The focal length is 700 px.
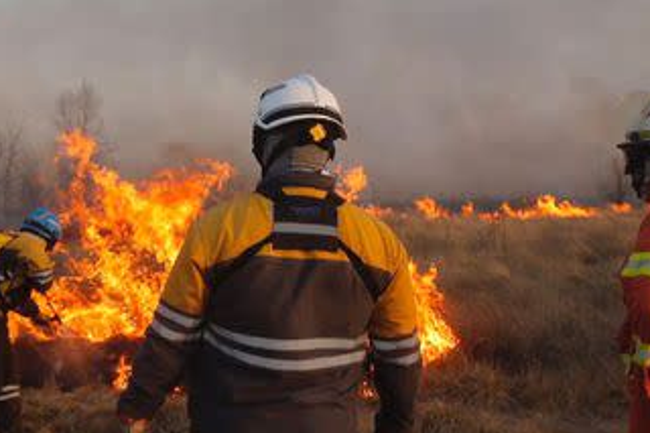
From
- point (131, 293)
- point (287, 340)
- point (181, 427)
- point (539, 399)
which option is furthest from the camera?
point (131, 293)

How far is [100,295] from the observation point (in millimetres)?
12376

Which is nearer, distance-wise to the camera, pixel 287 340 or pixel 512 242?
pixel 287 340

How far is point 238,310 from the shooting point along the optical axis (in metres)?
2.73

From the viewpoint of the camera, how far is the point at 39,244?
7.05 meters

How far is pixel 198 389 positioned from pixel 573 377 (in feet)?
28.2

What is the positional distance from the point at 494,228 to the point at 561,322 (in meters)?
11.4

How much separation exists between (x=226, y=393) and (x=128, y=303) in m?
9.82

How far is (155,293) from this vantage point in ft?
39.6

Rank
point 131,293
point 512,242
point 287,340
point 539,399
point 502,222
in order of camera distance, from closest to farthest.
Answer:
point 287,340
point 539,399
point 131,293
point 512,242
point 502,222

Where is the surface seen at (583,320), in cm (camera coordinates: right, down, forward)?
(419, 179, 1275)

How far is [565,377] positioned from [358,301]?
332 inches

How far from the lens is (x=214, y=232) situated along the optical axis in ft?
9.10

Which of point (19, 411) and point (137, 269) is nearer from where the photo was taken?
point (19, 411)

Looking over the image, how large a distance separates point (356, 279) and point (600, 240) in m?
20.3

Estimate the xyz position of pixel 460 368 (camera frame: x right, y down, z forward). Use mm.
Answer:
(1885, 2268, 10718)

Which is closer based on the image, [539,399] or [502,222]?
[539,399]

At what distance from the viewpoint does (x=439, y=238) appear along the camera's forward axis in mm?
22327

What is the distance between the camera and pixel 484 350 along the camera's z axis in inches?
466

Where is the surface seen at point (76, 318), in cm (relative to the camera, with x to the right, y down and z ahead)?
(-445, 183, 1180)

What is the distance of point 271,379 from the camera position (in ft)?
8.95

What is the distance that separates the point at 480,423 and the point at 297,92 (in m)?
5.59

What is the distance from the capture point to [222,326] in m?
2.79
